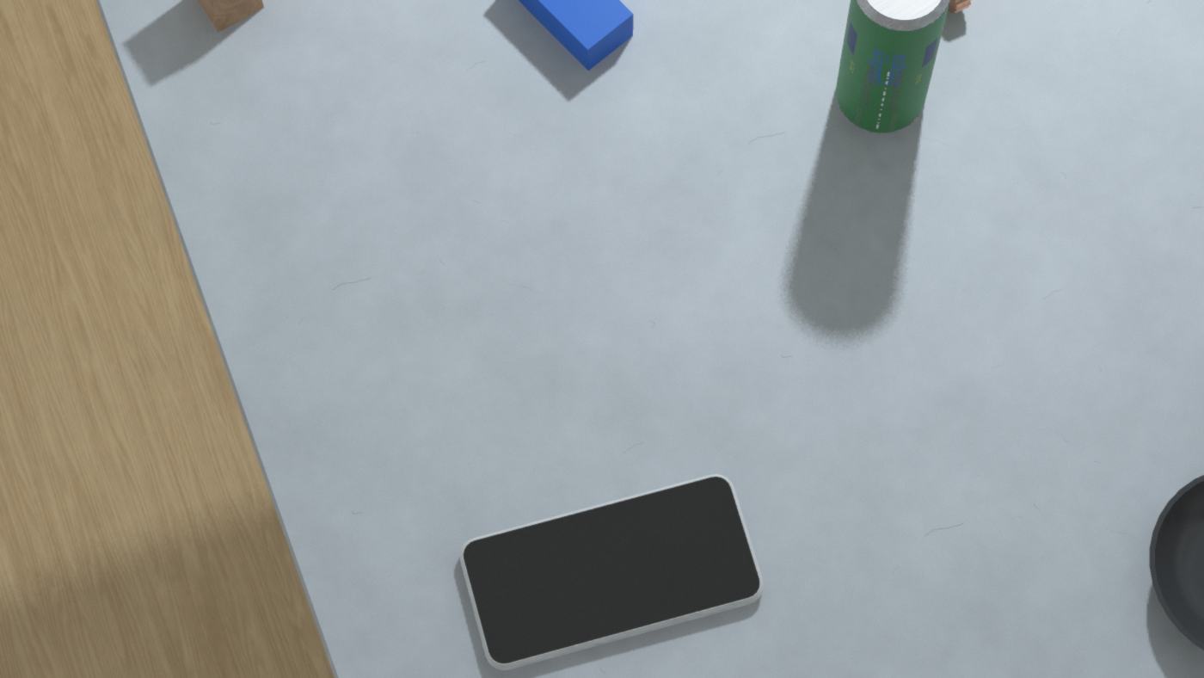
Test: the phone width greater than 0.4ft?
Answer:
No.
